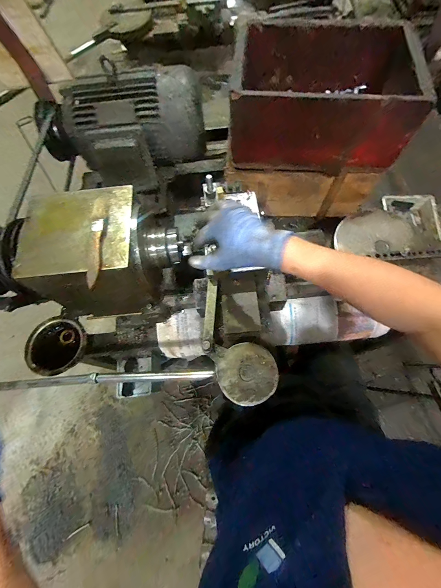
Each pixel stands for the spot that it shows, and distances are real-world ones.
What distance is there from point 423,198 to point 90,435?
1577mm

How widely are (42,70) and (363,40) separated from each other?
0.785m

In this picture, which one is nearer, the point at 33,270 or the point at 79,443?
the point at 33,270

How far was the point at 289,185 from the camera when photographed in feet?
2.077

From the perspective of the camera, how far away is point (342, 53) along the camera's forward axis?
0.593 meters

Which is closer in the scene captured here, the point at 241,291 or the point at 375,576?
the point at 375,576

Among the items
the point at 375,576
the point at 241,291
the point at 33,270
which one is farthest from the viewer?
the point at 241,291

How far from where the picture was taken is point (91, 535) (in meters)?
1.122

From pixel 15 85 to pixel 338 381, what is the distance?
3.768 ft

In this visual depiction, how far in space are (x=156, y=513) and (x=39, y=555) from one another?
1.574ft

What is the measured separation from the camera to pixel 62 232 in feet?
1.329

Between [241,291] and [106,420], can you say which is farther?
[106,420]

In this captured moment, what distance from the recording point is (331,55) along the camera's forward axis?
23.82 inches

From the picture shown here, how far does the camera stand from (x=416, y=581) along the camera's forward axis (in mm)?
148

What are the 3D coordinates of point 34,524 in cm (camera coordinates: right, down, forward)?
(-77.6, 95.9, 108.5)

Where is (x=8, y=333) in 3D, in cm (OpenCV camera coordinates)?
(-113.8, 21.2, 139.4)

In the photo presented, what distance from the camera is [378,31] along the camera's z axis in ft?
1.751

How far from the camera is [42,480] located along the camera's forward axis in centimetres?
117.1

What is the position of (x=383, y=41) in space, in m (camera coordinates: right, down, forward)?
(0.338, -0.524, 0.540)

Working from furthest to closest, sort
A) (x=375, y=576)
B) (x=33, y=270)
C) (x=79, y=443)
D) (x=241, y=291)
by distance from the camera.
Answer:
(x=79, y=443) → (x=241, y=291) → (x=33, y=270) → (x=375, y=576)

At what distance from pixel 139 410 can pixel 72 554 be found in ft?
1.954

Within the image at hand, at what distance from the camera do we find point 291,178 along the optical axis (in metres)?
0.616

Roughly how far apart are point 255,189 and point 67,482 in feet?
4.824
